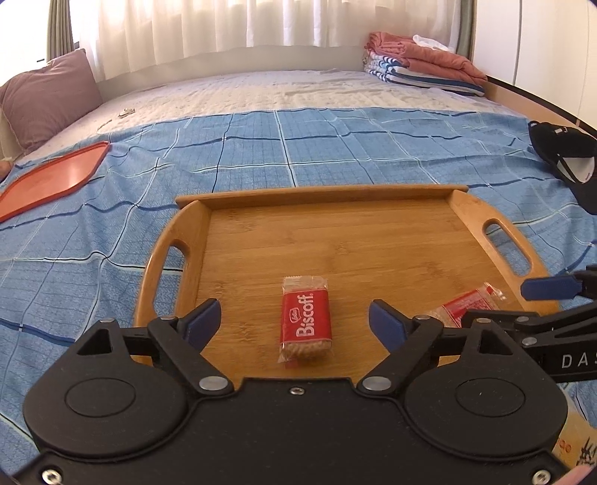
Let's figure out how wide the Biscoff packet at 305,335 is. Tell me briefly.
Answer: The Biscoff packet at 305,335 is roughly 3.5 centimetres across.
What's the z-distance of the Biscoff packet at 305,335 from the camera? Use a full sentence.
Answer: In camera coordinates, the Biscoff packet at 305,335 has a depth of 18.2 centimetres.
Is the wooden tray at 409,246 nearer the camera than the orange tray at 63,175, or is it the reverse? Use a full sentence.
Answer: Of the orange tray at 63,175 and the wooden tray at 409,246, the one nearer the lens is the wooden tray.
